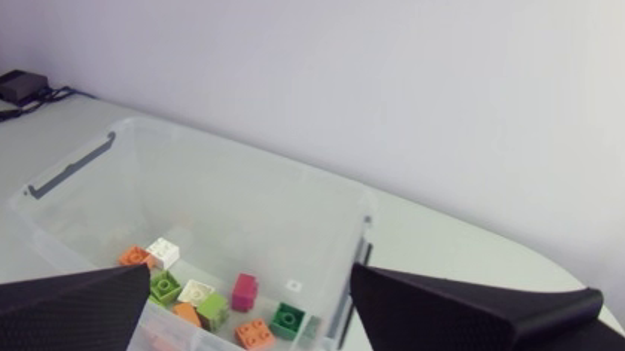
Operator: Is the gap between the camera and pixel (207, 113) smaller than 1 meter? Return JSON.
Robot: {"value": true}
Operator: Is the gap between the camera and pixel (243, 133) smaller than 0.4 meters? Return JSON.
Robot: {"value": false}
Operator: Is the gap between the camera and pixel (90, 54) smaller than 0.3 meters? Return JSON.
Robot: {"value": false}
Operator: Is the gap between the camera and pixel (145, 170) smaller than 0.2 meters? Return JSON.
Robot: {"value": false}
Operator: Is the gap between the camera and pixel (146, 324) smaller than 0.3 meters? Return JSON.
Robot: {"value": true}
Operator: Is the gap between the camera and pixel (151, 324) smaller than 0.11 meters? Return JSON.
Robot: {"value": false}
